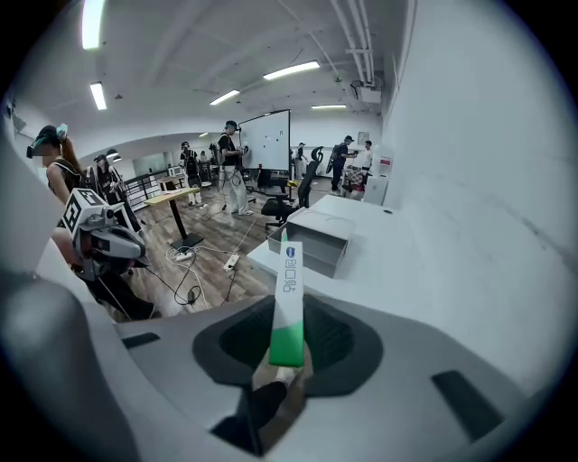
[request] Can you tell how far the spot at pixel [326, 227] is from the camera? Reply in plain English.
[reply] It's roughly 0.47 meters from the lens.
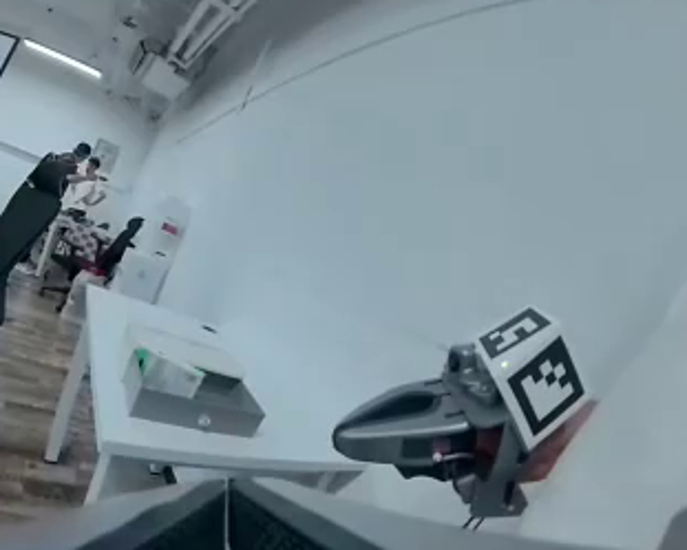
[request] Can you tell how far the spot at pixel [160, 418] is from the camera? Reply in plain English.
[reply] It's roughly 0.41 meters from the lens.
